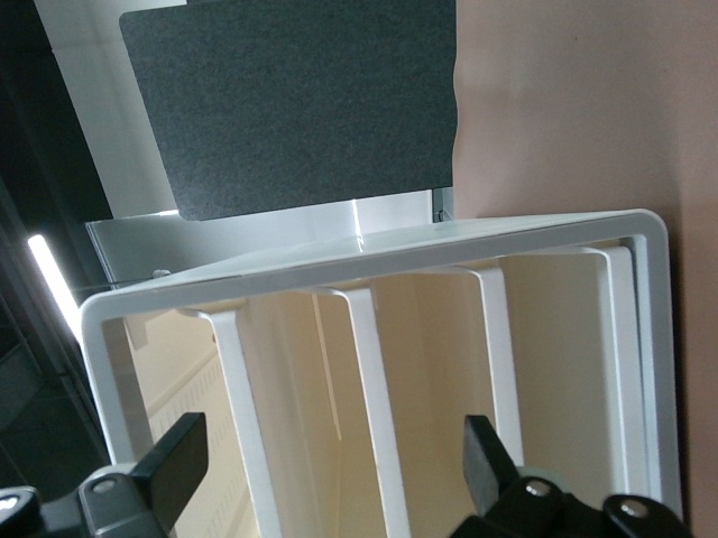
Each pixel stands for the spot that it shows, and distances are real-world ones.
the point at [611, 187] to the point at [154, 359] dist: 29 cm.
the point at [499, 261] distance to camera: 22 cm.
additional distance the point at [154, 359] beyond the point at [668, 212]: 4 cm.
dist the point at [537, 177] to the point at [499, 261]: 17 cm.
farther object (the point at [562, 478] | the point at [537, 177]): The point at [537, 177].
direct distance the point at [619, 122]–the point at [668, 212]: 6 cm.
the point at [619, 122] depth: 24 cm.
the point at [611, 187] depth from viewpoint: 26 cm.
